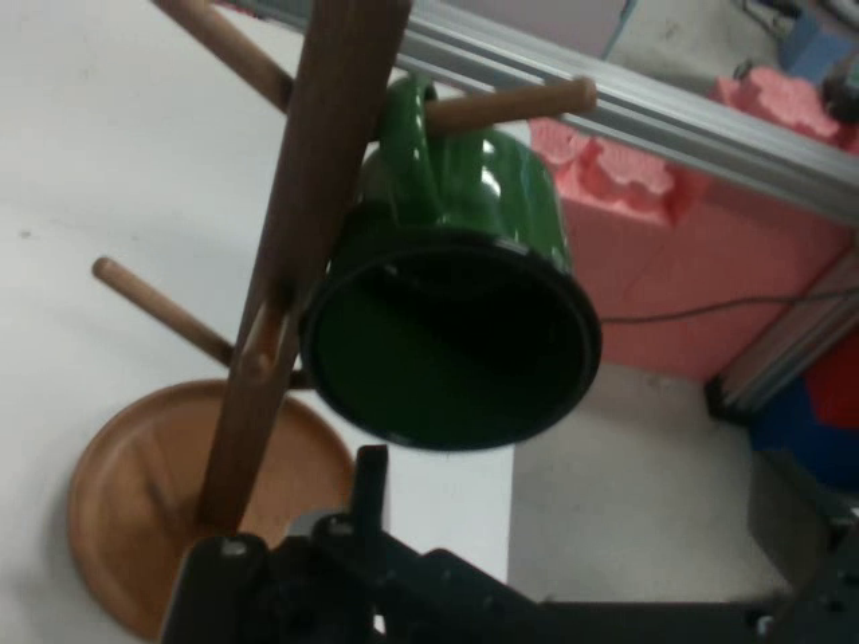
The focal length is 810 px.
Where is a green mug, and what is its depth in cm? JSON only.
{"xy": [451, 338], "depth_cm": 31.1}
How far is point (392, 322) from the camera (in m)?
0.31
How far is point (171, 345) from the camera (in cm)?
51.1
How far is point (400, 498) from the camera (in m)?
0.49
